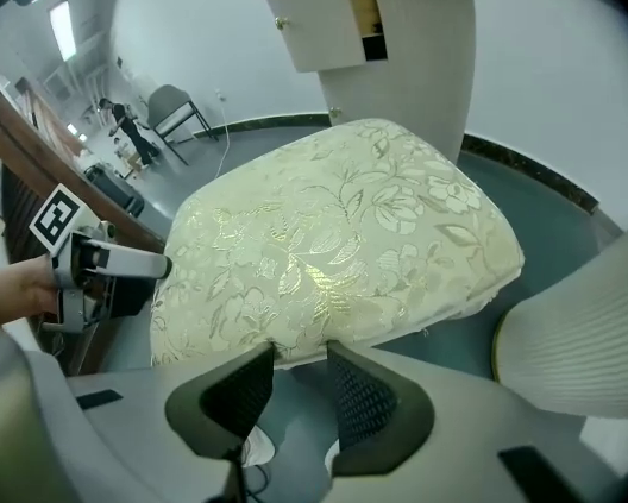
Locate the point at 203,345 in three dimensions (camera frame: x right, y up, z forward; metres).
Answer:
(-0.081, -0.071, 0.111)

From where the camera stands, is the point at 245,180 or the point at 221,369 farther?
the point at 245,180

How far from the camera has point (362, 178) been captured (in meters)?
0.143

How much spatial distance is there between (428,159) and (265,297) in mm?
179

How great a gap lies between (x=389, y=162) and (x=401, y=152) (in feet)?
0.068

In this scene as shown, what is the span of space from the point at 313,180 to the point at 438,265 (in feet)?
0.394

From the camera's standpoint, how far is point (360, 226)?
0.394 ft

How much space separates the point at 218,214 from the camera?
0.551 ft

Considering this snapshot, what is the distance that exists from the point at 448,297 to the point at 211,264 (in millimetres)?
169

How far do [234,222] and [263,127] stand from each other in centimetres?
161.7

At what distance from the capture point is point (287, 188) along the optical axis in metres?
0.160

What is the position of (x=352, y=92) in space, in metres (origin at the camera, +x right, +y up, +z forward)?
(0.086, 0.327, 0.298)

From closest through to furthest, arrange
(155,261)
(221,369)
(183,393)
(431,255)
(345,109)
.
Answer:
(183,393), (221,369), (431,255), (155,261), (345,109)

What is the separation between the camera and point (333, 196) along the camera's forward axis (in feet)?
0.459

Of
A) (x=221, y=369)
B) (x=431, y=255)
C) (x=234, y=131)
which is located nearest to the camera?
(x=221, y=369)

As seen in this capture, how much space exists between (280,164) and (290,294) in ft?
0.489

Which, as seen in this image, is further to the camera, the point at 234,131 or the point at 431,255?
the point at 234,131

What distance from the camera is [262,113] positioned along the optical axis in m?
1.199

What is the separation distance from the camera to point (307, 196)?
0.482 ft

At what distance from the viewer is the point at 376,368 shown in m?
0.067

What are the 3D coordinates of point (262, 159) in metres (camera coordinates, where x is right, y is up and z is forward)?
(-0.063, 0.116, 0.205)

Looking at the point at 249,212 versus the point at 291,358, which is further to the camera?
the point at 249,212

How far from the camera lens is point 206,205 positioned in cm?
18.6
